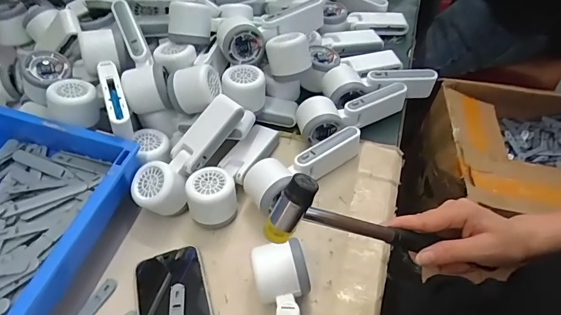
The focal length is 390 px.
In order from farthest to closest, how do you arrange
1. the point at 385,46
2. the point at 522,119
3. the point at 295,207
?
the point at 522,119, the point at 385,46, the point at 295,207

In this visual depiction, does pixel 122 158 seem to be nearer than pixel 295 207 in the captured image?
No

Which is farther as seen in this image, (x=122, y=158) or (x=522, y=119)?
(x=522, y=119)

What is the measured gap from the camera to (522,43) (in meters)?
0.97

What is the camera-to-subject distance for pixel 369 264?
440mm

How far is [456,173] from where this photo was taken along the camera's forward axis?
776mm

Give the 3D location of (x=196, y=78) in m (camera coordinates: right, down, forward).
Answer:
(-0.105, -0.099, 0.486)

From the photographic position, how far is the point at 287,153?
0.56 meters

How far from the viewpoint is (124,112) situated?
45.9cm

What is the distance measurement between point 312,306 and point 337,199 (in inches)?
5.36

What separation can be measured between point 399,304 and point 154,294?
0.33 metres

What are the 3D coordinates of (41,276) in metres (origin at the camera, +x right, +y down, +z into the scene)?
(-0.236, 0.117, 0.384)

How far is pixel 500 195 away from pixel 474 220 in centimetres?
44.3

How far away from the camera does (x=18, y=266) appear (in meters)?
0.38

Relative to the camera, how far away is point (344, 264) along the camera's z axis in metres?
0.44

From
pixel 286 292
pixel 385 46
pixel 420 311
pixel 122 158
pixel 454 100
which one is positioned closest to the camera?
pixel 286 292

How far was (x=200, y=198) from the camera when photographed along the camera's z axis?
443 mm

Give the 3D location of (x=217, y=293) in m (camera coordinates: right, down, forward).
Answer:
(-0.070, 0.152, 0.432)

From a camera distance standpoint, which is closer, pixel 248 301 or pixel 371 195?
pixel 248 301

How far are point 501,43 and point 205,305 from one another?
3.145ft

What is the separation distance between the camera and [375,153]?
1.753ft

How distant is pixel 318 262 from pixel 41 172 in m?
0.36

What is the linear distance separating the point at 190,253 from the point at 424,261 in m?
0.26
